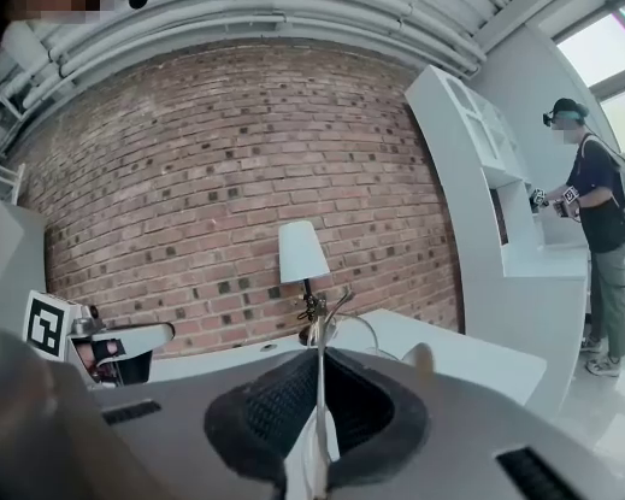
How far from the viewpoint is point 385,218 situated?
2.589 ft

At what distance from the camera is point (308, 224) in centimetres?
55.7

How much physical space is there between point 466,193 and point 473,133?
0.983 ft

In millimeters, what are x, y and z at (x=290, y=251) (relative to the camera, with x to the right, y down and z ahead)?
(-63, 3, 529)

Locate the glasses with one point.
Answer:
[329, 316]

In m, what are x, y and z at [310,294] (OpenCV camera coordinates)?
(-0.008, 0.142, 0.570)

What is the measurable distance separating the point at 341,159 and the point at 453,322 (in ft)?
3.46

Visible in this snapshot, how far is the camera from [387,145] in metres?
0.84

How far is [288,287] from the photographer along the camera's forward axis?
673mm

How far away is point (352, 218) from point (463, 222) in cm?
57.2

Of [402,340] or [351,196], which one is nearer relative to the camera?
[402,340]

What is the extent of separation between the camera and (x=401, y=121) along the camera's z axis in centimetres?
89.4

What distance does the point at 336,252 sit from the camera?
0.72 metres

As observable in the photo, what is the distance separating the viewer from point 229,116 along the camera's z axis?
2.283 ft

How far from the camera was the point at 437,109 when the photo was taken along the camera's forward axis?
2.292 ft

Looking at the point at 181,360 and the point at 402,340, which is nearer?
the point at 402,340

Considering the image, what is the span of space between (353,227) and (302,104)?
663mm

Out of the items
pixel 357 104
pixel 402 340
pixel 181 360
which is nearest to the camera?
pixel 402 340
